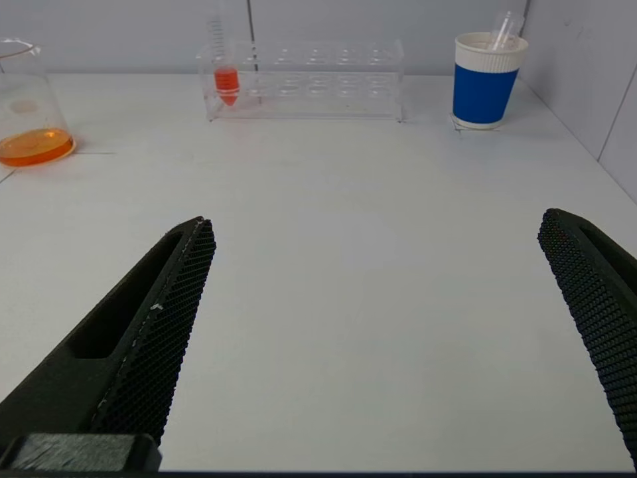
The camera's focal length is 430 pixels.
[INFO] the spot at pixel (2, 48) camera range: 17.8 in
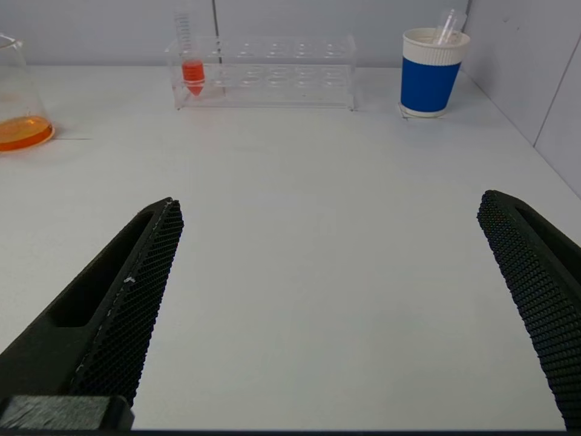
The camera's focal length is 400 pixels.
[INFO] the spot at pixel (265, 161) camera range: 16.5 in
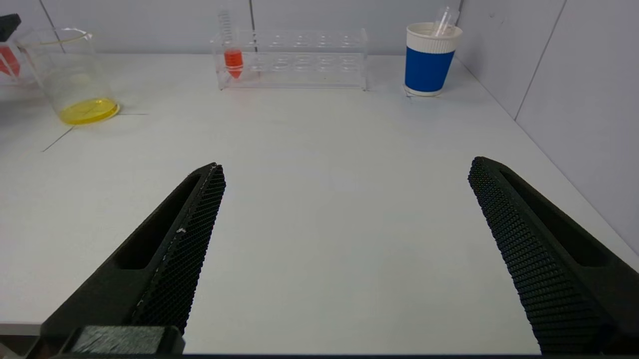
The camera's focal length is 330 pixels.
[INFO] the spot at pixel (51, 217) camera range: 11.7 in
